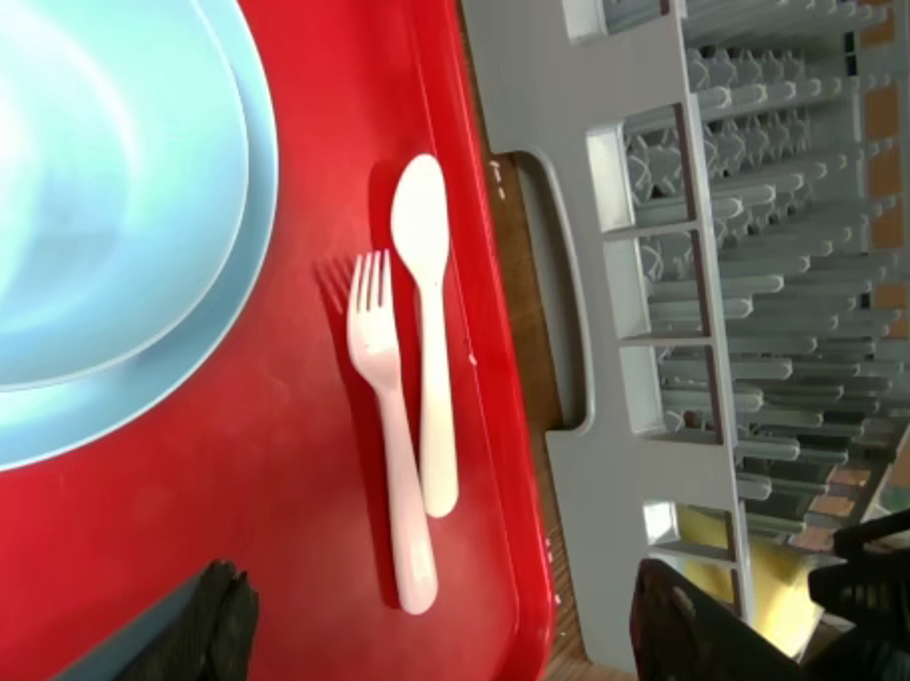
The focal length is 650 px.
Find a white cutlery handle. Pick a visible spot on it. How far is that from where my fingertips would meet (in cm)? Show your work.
Where the fingertips would meet: pixel (437, 593), depth ~ 9.5 cm
White cutlery handle: pixel (409, 529), depth ~ 27.9 cm
Ahead = object depth - fingertip depth = 27.9 - 9.5 = 18.4 cm
Right of the fingertips ~ -1.4 cm
Down from the fingertips ~ 3.8 cm
Straight-line distance = sqrt(ahead**2 + right**2 + down**2) = sqrt(18.4**2 + (-1.4)**2 + 3.8**2) = 18.8 cm
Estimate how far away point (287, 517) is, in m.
0.246
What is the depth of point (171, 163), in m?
0.208
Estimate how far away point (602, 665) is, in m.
0.420
